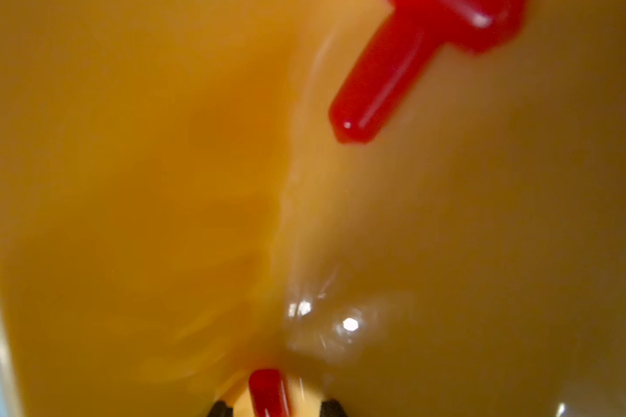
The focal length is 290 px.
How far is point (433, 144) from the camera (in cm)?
6.0
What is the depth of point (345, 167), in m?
0.071
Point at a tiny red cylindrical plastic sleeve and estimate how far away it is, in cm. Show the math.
Pixel: (268, 408)
Edge pixels: (253, 410), (290, 403)
Size in the image = sqrt((290 - 253)^2 + (410 - 403)^2) = 38 px
Physical size: about 1.3 cm
Distance = focal length * physical size / size in the image = 290 * 1.3 / 38 = 9.9 cm
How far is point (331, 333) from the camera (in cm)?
8.8
